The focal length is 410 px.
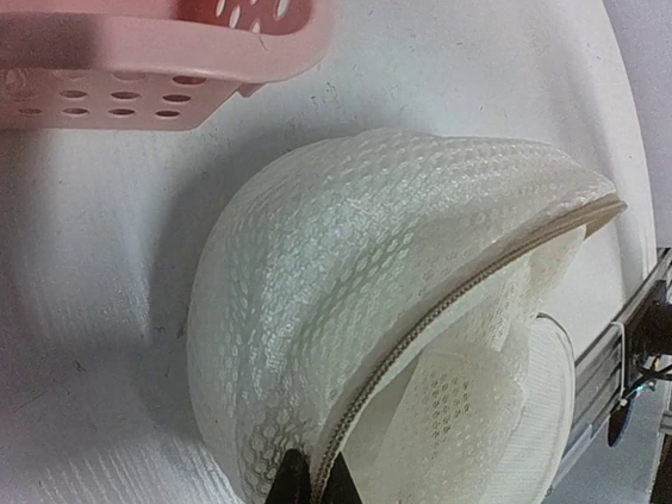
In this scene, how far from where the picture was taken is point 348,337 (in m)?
0.083

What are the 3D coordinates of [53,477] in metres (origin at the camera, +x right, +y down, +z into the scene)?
(-0.102, 0.082, 0.107)

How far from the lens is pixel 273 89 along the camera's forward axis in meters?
0.160

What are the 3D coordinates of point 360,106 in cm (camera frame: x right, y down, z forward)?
(1.2, -6.8, 18.3)

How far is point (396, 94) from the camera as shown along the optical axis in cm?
19.6

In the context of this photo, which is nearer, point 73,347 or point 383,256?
point 383,256

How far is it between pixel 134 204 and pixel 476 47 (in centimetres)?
22.9

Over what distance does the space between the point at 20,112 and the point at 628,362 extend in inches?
19.76

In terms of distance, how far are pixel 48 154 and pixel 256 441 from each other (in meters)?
0.115

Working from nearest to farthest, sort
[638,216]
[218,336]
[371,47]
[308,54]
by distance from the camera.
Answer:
[308,54]
[218,336]
[371,47]
[638,216]

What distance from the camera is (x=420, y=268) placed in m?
0.086

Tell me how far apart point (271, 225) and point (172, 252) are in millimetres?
54

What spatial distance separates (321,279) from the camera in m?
0.092

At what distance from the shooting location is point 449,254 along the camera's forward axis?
87 mm

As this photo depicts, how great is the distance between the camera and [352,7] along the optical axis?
0.183 metres

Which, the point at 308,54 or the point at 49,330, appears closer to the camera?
the point at 308,54

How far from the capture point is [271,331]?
0.092 meters

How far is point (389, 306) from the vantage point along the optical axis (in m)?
0.083

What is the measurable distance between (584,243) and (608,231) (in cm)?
6.8

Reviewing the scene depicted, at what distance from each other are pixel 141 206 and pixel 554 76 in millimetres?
337

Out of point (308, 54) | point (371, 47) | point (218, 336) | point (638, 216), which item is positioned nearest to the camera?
point (308, 54)

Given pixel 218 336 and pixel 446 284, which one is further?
pixel 218 336

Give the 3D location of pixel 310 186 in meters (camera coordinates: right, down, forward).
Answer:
(-0.007, -0.017, 0.104)
